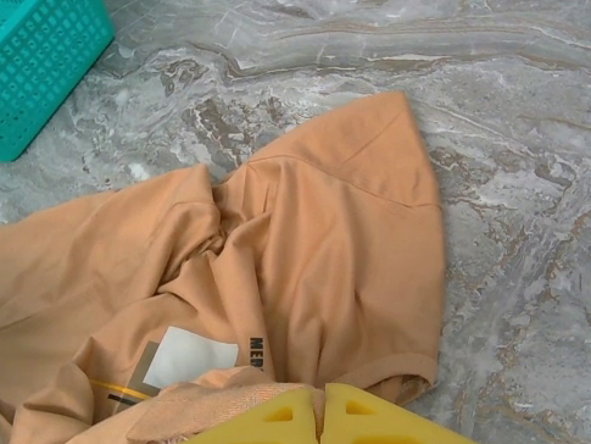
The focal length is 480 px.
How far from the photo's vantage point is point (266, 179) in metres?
0.371

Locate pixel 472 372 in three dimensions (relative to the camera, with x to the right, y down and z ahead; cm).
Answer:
(10.6, 9.0, 27.8)

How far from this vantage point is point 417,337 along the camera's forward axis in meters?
0.280

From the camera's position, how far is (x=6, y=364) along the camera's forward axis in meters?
0.376

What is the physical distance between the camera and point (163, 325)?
333mm

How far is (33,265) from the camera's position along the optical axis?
0.420m

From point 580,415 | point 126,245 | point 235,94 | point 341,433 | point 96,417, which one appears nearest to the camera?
point 341,433

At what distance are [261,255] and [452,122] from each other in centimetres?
17.9

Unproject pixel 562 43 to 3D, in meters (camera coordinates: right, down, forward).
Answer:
(0.212, -0.142, 0.370)

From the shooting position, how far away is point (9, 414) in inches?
14.02

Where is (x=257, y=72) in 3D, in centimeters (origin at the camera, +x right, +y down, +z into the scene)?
(-3.6, -14.2, 45.8)

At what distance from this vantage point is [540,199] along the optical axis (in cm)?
31.5

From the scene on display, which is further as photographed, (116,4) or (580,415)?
(116,4)

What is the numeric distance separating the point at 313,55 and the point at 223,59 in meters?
0.096

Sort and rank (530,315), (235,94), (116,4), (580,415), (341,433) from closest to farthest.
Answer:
1. (341,433)
2. (580,415)
3. (530,315)
4. (235,94)
5. (116,4)

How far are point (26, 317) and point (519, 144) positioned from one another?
0.409 meters

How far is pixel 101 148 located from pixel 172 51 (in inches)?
5.12

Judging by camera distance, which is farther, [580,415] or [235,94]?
[235,94]

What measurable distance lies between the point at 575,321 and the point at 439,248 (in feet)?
0.297

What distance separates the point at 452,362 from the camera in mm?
284

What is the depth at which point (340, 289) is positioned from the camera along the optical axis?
312 mm

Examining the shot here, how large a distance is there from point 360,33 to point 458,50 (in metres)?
0.095

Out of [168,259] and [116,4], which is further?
[116,4]
